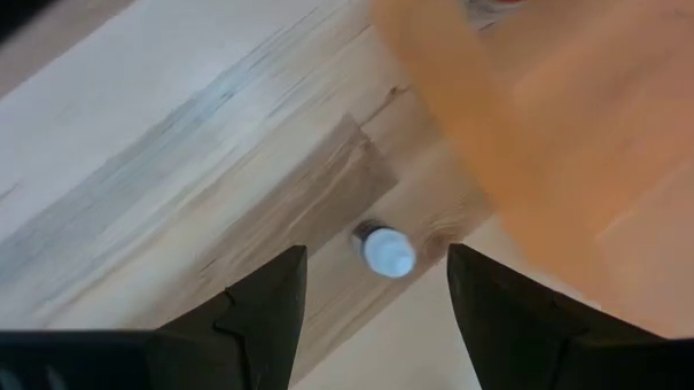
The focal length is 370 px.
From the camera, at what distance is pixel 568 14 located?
188mm

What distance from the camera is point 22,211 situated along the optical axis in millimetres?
152

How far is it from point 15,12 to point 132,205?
88mm

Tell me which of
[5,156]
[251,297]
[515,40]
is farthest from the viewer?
[515,40]

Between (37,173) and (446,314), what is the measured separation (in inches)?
7.68

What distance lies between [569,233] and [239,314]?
0.621 ft

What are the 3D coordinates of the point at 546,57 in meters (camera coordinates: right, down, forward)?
(0.101, -0.069, 0.187)

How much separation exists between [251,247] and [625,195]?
199 mm

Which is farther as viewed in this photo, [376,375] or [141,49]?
[376,375]

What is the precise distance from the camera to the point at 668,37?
198 millimetres

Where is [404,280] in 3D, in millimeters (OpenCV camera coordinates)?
(28, 42, 182)

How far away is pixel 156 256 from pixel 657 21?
278 mm

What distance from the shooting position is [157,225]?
0.162 meters

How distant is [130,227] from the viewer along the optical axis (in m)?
0.160

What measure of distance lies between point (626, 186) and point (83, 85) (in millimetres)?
269

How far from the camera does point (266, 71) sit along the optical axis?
0.543ft

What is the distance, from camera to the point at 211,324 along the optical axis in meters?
0.062

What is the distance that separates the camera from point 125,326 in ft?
0.531

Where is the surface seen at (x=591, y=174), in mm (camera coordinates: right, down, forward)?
(129, -11, 195)

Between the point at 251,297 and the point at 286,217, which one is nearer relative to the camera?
the point at 251,297

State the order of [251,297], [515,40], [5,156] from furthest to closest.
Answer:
[515,40] > [5,156] > [251,297]

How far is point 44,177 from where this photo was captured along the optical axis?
153 millimetres
